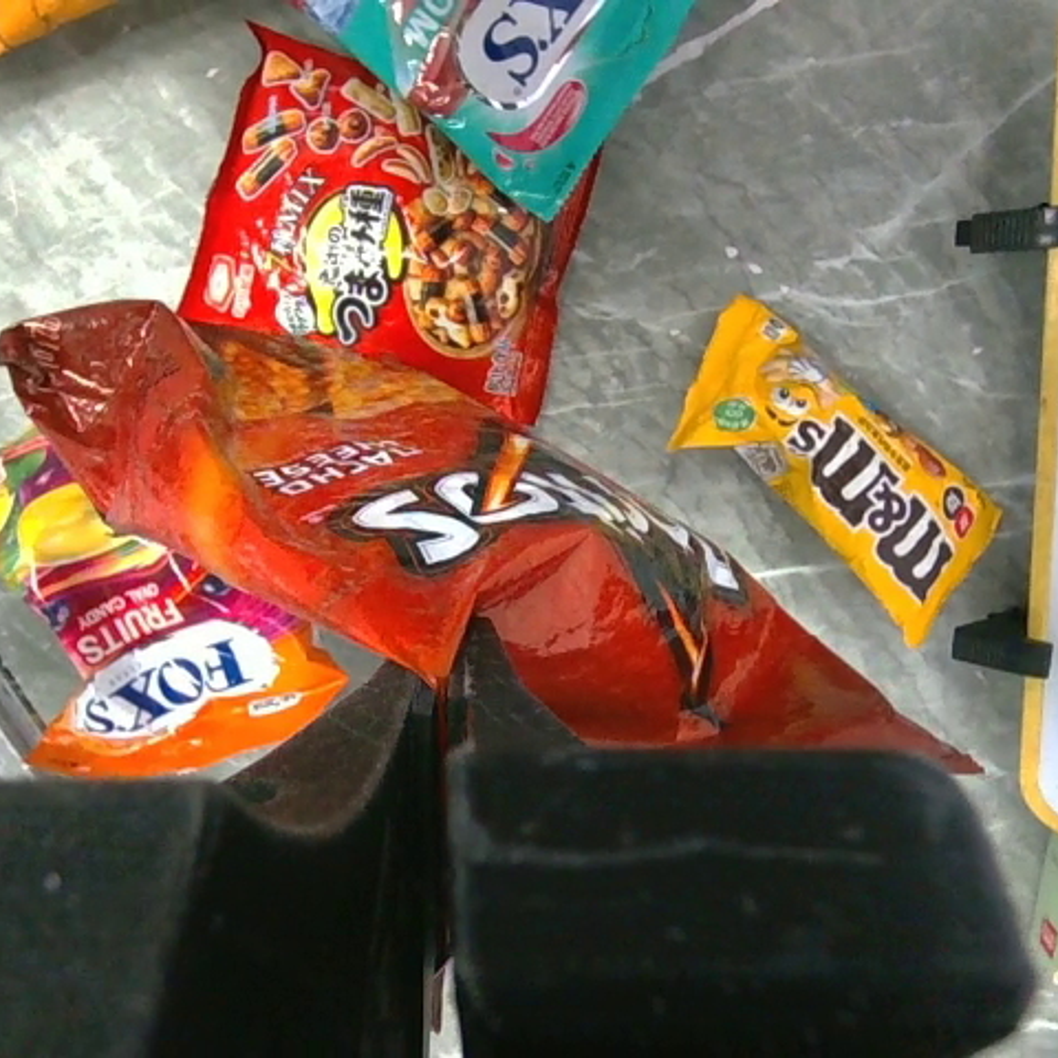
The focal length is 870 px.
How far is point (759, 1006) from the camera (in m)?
0.030
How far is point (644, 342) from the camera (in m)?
0.333
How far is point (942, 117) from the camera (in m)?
0.305
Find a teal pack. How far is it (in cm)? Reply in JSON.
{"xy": [530, 82], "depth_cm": 29.2}
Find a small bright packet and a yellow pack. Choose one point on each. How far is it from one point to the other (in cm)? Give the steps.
Small bright packet: pixel (201, 673), depth ≈ 34.2 cm
Yellow pack: pixel (887, 501), depth ≈ 30.2 cm
Difference in the image plane ≈ 26.2 cm
Depth difference = 34.2 − 30.2 = 4.0 cm
Total distance = √(difference in the image plane² + depth difference²) = √(26.2² + 4.0²) = 26.5 cm
